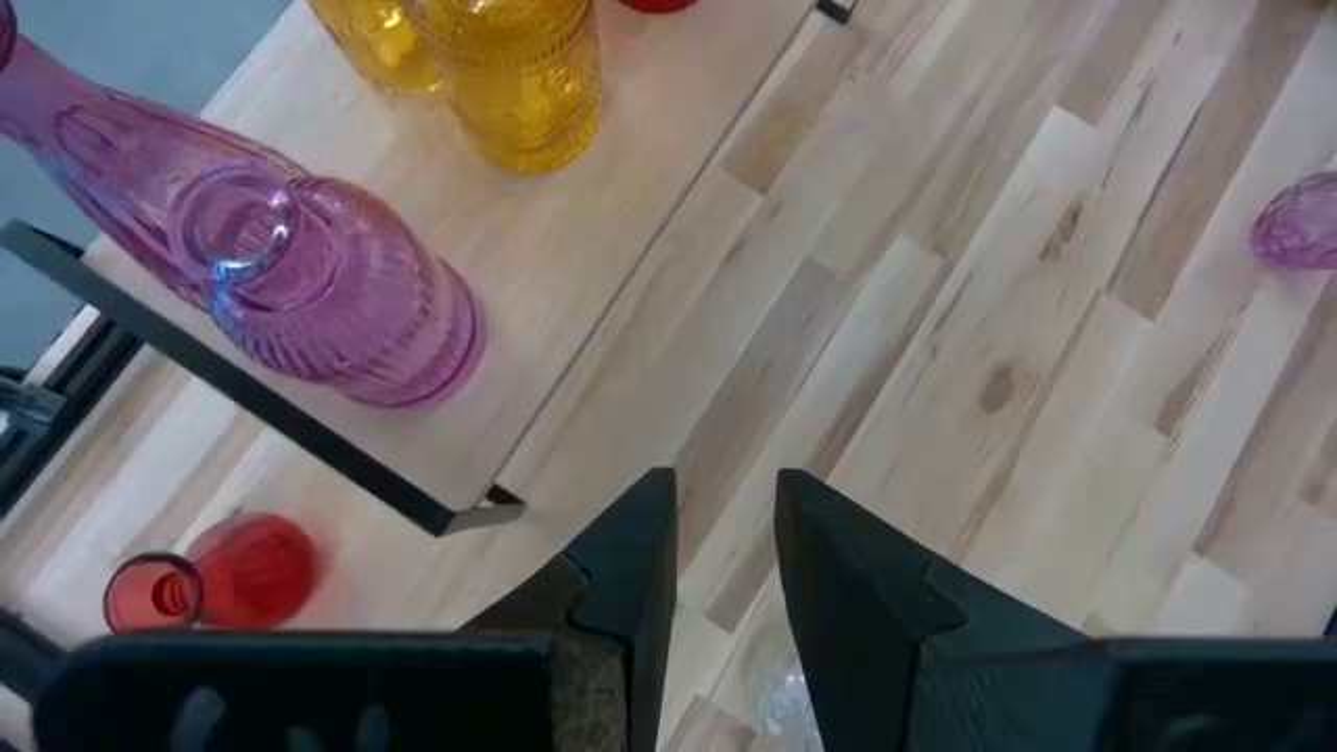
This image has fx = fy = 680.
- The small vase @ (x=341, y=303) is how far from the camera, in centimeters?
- The small vase @ (x=341, y=303) sits about 18.6 centimeters away.
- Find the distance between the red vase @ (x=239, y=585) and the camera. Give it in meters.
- Roughly 0.333 meters from the viewpoint.
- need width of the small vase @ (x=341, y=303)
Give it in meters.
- About 0.058 meters across.
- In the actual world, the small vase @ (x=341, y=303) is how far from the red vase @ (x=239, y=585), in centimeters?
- Roughly 22.9 centimeters in a straight line.
